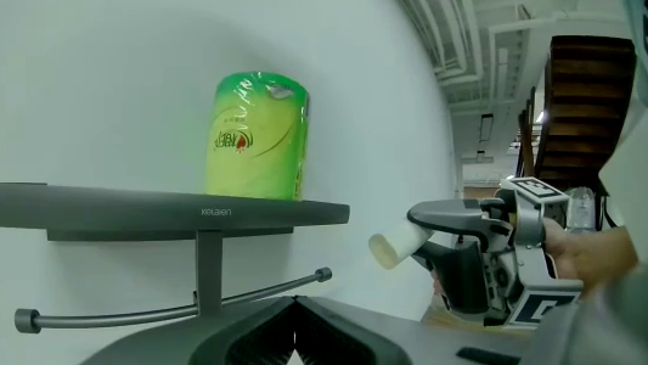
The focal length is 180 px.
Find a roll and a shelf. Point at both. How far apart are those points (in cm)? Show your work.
Roll: at (259, 134), depth ≈ 12.7 cm
Shelf: at (152, 208), depth ≈ 7.8 cm
Offset across the image ≈ 6.9 cm
Depth offset = 12.7 - 7.8 = 4.9 cm
Straight-line distance = √(offset across the image² + depth offset²) = √(6.9² + 4.9²) = 8.5 cm
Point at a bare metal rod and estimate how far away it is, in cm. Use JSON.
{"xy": [152, 316], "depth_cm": 9.4}
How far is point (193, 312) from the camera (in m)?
0.112
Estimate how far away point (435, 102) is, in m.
1.174
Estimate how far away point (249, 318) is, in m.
0.075
